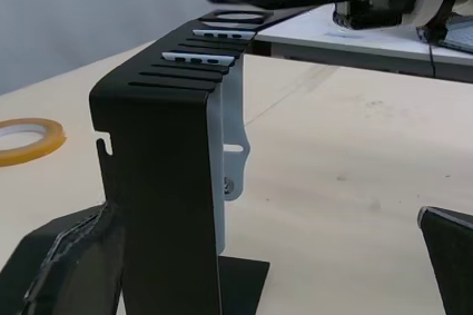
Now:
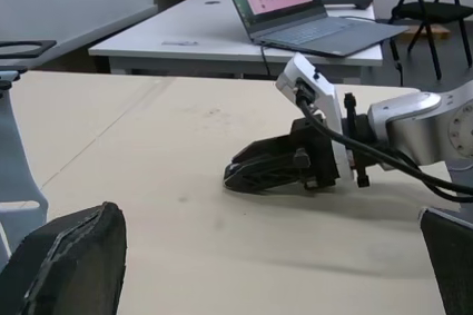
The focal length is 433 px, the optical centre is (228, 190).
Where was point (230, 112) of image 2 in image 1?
[394, 105]
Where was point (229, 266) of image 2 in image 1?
[384, 247]
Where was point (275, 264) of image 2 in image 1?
hidden
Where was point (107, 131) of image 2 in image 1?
[270, 108]
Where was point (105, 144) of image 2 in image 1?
[268, 119]
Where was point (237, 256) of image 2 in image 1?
[392, 240]
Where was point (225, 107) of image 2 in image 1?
[388, 99]
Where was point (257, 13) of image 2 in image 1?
hidden
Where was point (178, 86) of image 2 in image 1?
[341, 74]
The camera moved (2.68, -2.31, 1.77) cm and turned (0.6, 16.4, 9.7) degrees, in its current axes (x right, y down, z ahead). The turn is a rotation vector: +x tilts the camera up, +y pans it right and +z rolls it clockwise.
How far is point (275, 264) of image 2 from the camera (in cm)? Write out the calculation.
Same point in image 1: hidden, so can't triangulate
Depth by eye ≈ 32.1 cm
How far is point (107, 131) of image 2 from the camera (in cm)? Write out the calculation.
Same point in image 1: (270, 108)
Lens distortion: small
Without the rotation = (270, 108) rotated by (-0.6, -16.4, -9.7) degrees = (131, 116)
Parallax in x = 131 - 107 = 24 px
Pixels from centre = 131 - 228 = -97 px
Depth = (focal length × move right - pixels from centre × move ahead) / parallax = (433 × 2.68 - (-97) × 1.77) / 24 = (1160.44 - (-171.69)) / 24 = 1332.13 / 24 = 55.5 cm
